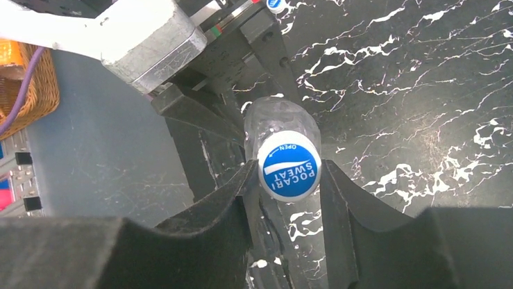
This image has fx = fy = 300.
The distance from the camera to the cap located at (289,160) is 131 mm.
The real width of the cap located at (289,160) is roughly 27 mm.
The distance from the camera to the bottle located at (282,135) is 135 mm.
As the crow flies, the bottle located at (282,135) to the cap located at (289,160) is 12 mm.
